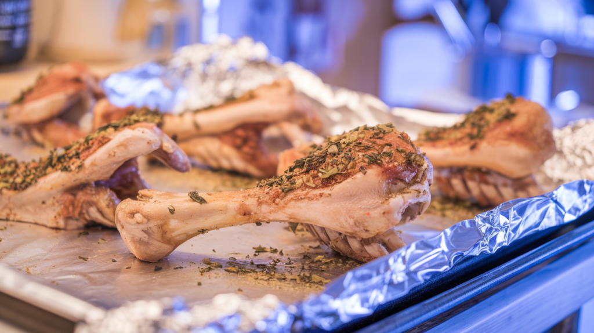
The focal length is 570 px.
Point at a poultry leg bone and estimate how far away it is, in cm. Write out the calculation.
Position in the image: (303, 193)
Opposite edges: (118, 228), (431, 169)
Apparent span = √((431 − 118)² + (228 − 169)²) = 319 px
True span ≈ 13.0 cm
Depth = focal length × true span ÷ apparent span = 570 × 13.0 ÷ 319 = 23.2 cm
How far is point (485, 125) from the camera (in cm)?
32.5
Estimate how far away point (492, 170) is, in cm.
32.1
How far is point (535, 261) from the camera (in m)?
0.227
